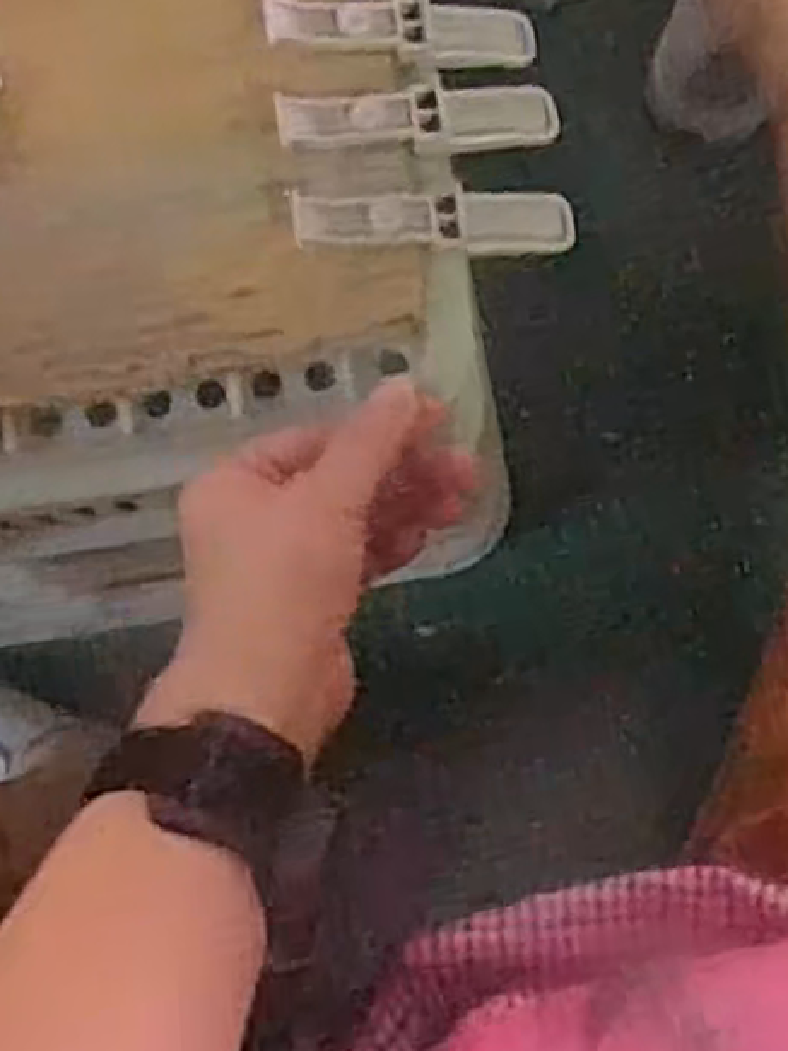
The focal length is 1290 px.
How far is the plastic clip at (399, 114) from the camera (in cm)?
44.4
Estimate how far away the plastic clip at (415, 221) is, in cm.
44.1
